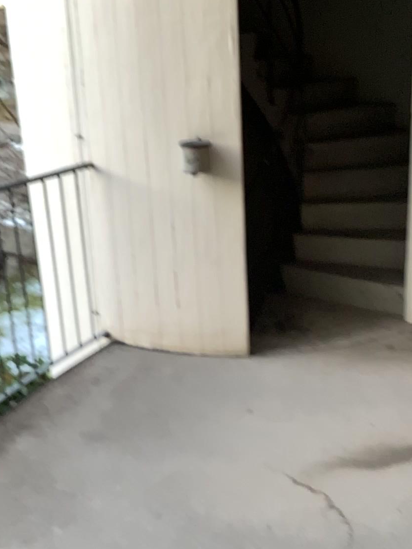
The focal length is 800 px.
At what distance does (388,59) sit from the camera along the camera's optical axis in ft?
14.4

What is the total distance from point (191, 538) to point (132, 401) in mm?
1158

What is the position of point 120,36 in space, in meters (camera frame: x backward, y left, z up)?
(-3.96, 0.42, 1.17)

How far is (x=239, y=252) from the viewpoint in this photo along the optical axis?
13.4 ft

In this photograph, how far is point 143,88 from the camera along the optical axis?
3992mm

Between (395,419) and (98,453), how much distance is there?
129 cm

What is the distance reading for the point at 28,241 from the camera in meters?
3.85

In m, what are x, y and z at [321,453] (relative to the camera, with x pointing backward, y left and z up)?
(-3.19, -0.47, -0.72)

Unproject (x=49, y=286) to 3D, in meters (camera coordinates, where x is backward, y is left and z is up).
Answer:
(-4.33, 0.85, -0.06)

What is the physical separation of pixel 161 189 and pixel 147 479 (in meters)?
1.63

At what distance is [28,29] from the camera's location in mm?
4404

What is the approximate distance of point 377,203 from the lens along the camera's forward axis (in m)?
4.69

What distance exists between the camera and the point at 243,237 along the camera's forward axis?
13.5ft

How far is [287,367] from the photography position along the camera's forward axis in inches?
161

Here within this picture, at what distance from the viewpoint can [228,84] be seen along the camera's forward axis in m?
3.87

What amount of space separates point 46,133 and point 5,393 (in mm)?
1495
